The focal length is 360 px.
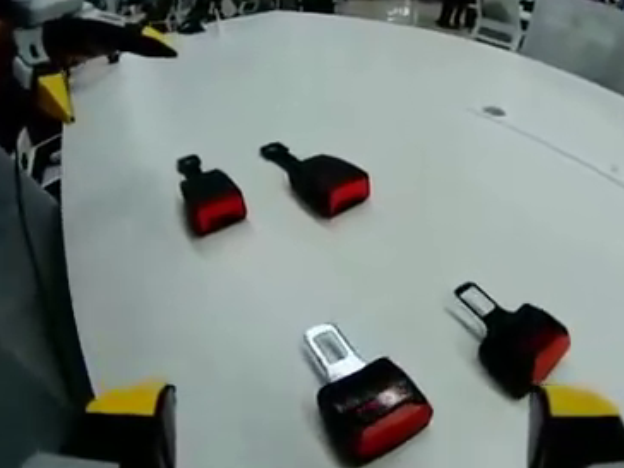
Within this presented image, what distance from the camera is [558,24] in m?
0.803

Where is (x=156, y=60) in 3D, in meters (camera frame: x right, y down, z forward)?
(-0.480, -0.522, 0.943)

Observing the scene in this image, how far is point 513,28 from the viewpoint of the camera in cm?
223.6

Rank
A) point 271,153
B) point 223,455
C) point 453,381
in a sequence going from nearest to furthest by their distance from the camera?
point 223,455
point 453,381
point 271,153

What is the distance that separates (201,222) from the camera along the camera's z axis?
29.9 centimetres

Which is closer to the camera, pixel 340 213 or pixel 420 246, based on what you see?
pixel 420 246

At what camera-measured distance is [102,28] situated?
10.55 inches

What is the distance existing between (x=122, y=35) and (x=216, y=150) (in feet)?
0.628

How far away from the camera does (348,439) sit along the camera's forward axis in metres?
0.158

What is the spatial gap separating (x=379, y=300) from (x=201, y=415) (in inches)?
5.59

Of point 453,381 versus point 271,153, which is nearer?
point 453,381

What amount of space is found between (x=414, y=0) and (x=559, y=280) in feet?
21.015

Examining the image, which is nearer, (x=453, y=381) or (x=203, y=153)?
(x=453, y=381)

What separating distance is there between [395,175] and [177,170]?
0.248m

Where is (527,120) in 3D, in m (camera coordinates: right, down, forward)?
(0.341, -0.182, 0.485)

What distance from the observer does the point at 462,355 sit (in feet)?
0.684

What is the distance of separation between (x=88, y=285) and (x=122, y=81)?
2.492ft

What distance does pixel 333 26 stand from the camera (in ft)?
3.784

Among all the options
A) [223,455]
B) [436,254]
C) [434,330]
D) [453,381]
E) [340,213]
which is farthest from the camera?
[340,213]

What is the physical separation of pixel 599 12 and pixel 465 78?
0.648m

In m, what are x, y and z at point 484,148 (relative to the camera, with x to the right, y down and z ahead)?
(0.216, -0.109, 0.412)

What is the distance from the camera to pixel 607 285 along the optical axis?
0.762 ft

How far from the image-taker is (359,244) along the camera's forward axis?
29.3cm
